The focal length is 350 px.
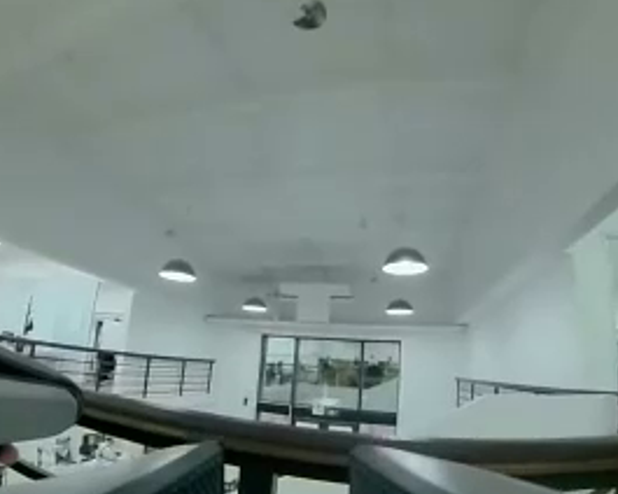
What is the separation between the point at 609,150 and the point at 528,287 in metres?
2.165

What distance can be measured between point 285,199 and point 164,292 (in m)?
3.103

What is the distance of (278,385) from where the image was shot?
621.0cm

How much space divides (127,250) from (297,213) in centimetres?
275.3

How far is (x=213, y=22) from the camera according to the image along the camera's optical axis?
2.447m

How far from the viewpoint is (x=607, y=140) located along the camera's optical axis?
1.726 m

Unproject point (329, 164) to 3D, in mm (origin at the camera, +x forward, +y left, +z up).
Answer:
(3895, -235, 926)

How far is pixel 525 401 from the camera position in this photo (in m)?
1.561

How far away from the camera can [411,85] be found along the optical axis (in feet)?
9.569

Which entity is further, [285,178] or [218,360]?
[218,360]

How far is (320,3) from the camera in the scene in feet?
5.618

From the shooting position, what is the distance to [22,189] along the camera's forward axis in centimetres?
368.9

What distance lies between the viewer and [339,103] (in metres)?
3.167

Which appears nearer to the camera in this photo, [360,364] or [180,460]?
[180,460]

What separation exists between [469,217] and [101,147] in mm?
4609

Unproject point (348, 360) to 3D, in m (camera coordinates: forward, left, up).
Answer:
(6.222, -0.739, -2.070)

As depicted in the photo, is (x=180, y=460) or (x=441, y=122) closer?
(x=180, y=460)

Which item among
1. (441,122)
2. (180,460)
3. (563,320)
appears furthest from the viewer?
(441,122)

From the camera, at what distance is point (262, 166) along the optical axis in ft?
13.041

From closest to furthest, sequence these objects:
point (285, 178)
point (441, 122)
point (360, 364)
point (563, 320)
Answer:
point (563, 320)
point (441, 122)
point (285, 178)
point (360, 364)

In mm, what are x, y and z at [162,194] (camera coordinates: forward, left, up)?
(4438, 1939, 716)

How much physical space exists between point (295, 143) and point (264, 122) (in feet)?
1.336

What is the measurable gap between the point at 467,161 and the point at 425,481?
4097mm
